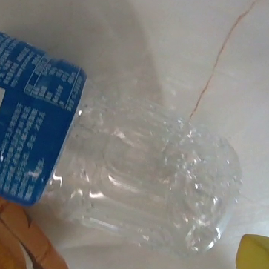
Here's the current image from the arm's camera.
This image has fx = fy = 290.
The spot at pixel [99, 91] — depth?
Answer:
15.2 centimeters
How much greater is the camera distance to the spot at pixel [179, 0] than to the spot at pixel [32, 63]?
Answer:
4.3 centimeters
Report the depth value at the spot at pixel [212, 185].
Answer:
18.3 centimeters
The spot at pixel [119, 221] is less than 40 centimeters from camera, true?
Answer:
Yes
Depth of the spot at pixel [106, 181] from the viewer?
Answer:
17.3 centimeters
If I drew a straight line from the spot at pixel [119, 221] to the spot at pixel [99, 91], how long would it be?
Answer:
8.5 centimeters
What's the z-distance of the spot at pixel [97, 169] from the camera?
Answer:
16.9 centimeters
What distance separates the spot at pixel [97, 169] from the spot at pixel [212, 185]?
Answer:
7.1 centimeters
